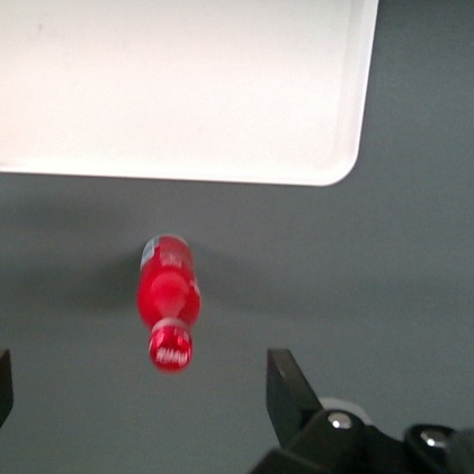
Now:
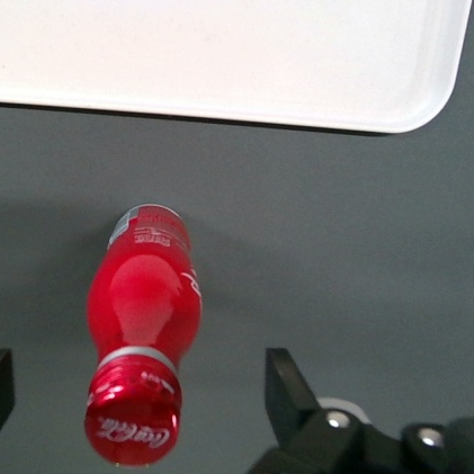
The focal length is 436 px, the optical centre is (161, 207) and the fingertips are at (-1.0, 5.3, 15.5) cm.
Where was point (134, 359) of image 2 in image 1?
[169, 324]
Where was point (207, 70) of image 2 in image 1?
[200, 149]
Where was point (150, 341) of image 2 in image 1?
[175, 315]
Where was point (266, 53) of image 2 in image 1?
[237, 137]
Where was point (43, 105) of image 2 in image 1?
[95, 175]
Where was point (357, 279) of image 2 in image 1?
[307, 281]
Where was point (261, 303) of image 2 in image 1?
[243, 297]
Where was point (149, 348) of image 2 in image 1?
[175, 318]
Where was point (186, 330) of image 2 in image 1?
[193, 311]
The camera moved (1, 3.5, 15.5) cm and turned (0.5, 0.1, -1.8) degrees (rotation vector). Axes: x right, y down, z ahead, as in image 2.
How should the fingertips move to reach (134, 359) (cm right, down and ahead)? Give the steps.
In image 1: (169, 324)
Lens distortion: small, but there's too little parallax to triangulate reliably
Depth ~ 13.1 cm
Right of the camera = (x - centre x) * depth / focal length = (134 - 161) * 13.1 / 436 = -0.8 cm
Down from the camera = (y - centre y) * depth / focal length = (359 - 207) * 13.1 / 436 = 4.6 cm
From the fingertips = (right, down, depth) - fingertips = (-0.8, 4.6, 13.1) - (-1.0, 5.3, 15.5) = (0.2, -0.7, -2.4) cm
Would the fingertips close on that exact spot? maybe
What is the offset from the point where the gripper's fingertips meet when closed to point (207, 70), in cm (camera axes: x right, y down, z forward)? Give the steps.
In image 1: (200, 149)
Lens distortion: small
Corrected for the turn = (200, 149) rotated by (-0.5, -0.1, 1.8) degrees = (201, 154)
Shift in y = 154 - 70 = 84 px
Pixels from centre = 154 - 207 = -53 px
Depth = (focal length * move down - pixels from centre * move ahead) / shift = (436 * 3.5 - (-53) * 15.5) / 84 = (1526 - (-821.5)) / 84 = 2347.5 / 84 = 27.9 cm
Right of the camera = (x - centre x) * depth / focal length = (207 - 161) * 27.9 / 436 = 2.9 cm
Down from the camera = (y - centre y) * depth / focal length = (70 - 207) * 27.9 / 436 = -8.8 cm
From the fingertips = (right, down, depth) - fingertips = (2.9, -8.8, 27.9) - (-1.0, 5.3, 15.5) = (3.9, -14.1, 12.4) cm
Would the fingertips close on that exact spot? no
